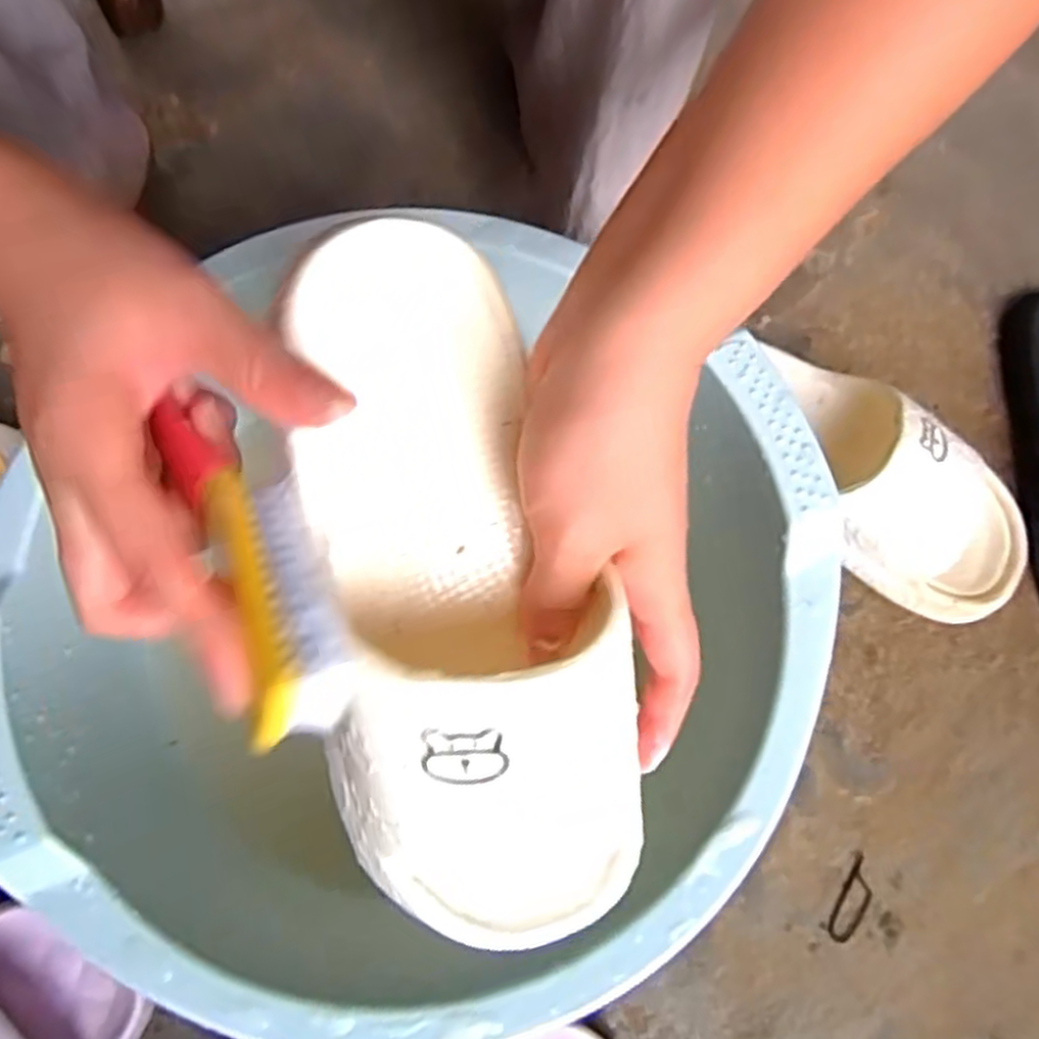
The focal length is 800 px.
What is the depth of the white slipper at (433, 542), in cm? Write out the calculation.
Opposite edges: (415, 219), (507, 953)
Actual size across the line of sight ≈ 24.0 cm
Apparent size = √((507 − 415)² + (953 − 219)²) = 740 px
Depth = focal length × actual size / apparent size = 800 × 24.0 / 740 = 25.9 cm
